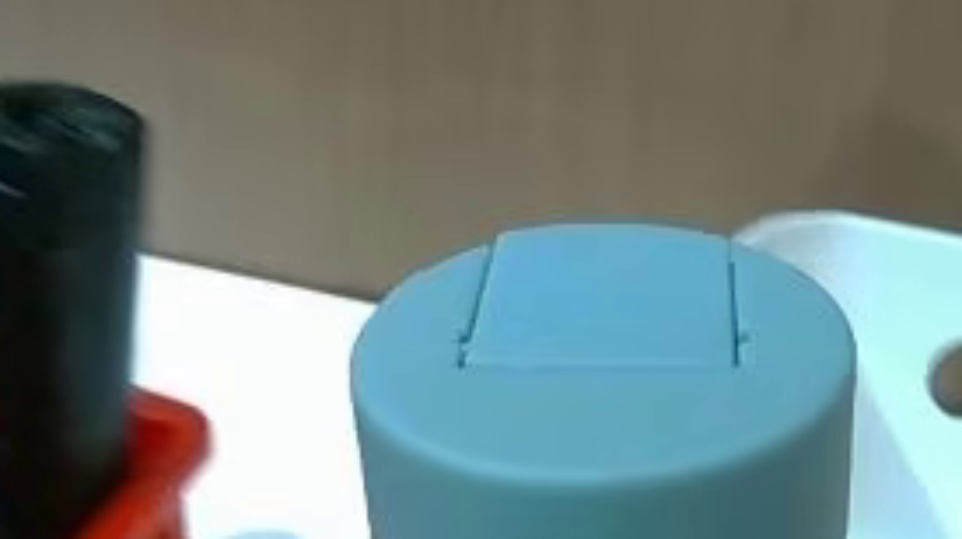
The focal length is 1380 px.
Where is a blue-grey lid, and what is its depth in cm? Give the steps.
Position in the image: (603, 407)
Endpoints: (362, 448), (848, 448)
Size in the image = 848 - 362 = 486 px
Actual size ≈ 3.9 cm
Distance = focal length · actual size / size in the image = 1380 · 3.9 / 486 = 11.1 cm
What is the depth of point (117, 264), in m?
0.314
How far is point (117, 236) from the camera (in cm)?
31.1
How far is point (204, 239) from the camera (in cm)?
56.0
